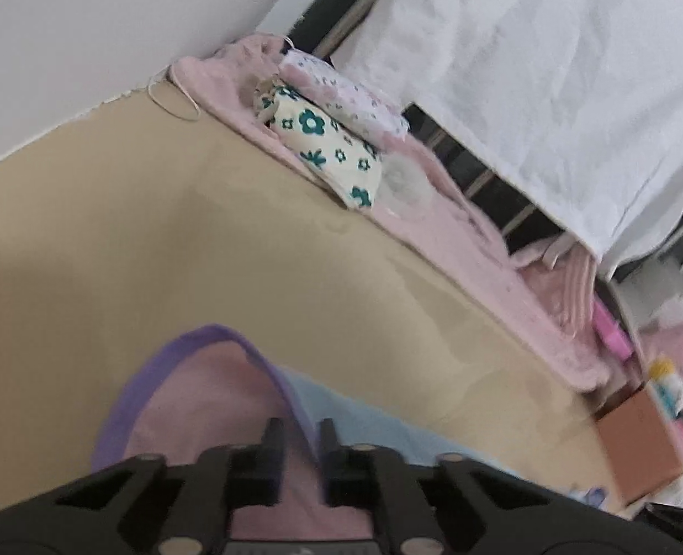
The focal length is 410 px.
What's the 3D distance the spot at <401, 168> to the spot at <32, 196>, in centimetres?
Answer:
approx. 44.6 cm
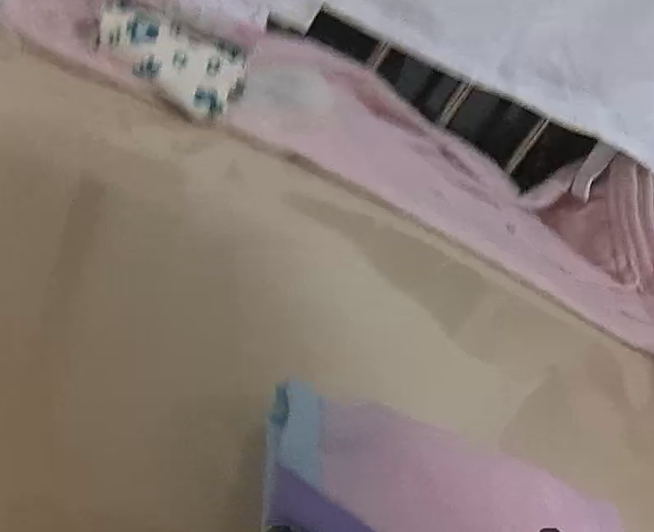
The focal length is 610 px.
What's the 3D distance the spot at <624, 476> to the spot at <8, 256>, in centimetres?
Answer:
approx. 37.4 cm
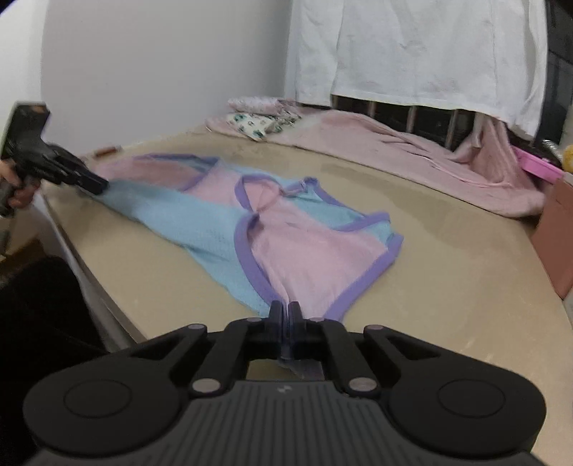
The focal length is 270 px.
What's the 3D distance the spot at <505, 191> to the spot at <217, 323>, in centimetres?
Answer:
approx. 60.6 cm
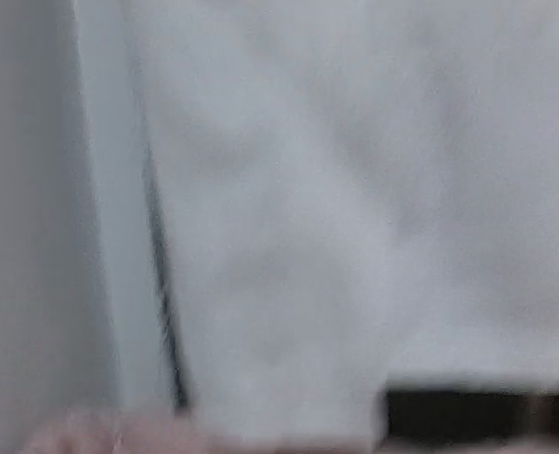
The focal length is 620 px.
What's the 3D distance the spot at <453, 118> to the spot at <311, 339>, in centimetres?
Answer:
approx. 15.3 cm
